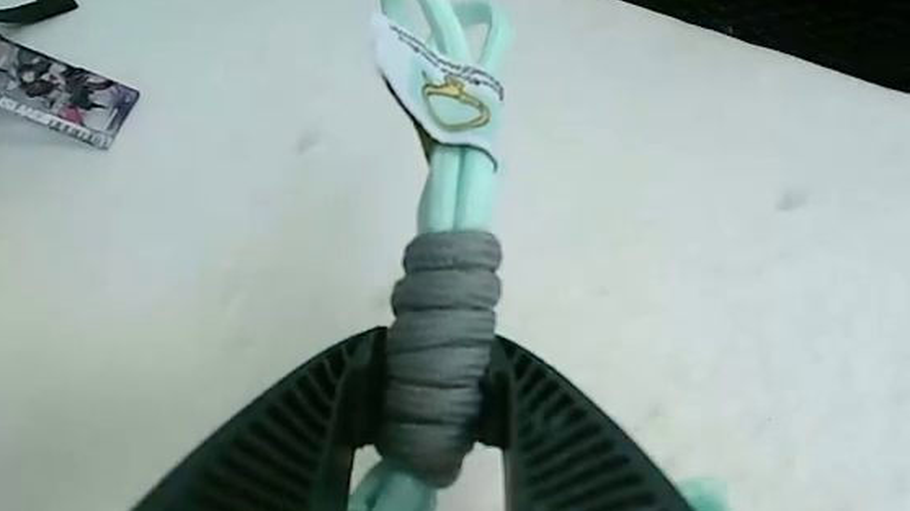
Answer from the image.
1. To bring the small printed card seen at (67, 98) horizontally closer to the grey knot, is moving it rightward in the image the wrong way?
no
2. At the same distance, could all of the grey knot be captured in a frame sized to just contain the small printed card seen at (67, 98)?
yes
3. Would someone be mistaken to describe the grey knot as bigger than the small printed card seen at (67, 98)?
yes
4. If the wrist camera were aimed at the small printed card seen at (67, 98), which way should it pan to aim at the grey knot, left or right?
right
